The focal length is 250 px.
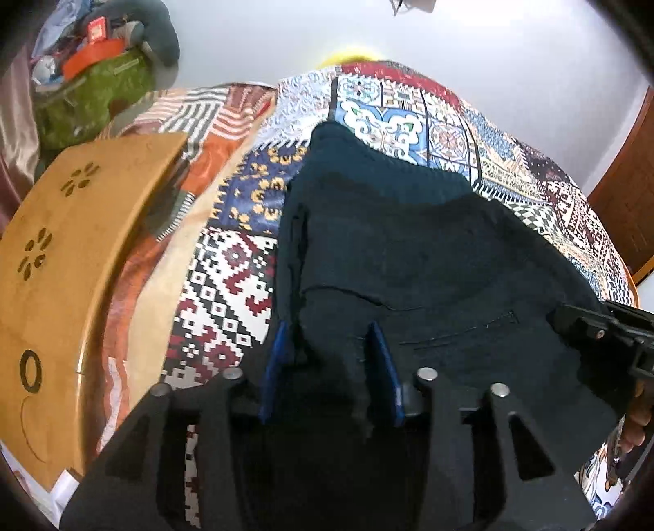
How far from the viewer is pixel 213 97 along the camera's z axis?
456 millimetres

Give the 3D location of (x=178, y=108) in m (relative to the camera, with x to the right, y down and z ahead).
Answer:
(-0.338, -0.353, 0.415)

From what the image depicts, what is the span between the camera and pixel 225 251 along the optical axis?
18.5cm

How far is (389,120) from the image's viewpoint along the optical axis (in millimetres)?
294

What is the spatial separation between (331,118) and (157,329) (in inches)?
11.43

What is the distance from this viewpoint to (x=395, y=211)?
18.7 centimetres

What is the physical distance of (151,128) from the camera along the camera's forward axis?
350 millimetres

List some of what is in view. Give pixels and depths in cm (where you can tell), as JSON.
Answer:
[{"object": "pants", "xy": [408, 253], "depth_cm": 16.4}, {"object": "white wall", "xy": [490, 49]}, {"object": "small wooden tray table", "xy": [69, 261]}]

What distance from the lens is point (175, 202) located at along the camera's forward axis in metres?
0.341

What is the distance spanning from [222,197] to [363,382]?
0.647 feet

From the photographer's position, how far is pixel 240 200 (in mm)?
218

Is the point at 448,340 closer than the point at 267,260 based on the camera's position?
Yes

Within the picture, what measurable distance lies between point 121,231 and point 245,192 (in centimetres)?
14.6

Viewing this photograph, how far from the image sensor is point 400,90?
309mm

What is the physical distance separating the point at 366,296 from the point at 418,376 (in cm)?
7.0

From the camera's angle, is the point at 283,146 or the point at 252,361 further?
the point at 283,146

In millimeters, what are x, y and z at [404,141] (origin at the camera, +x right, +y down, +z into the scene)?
(99, -160, 291)

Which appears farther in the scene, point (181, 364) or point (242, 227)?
point (242, 227)
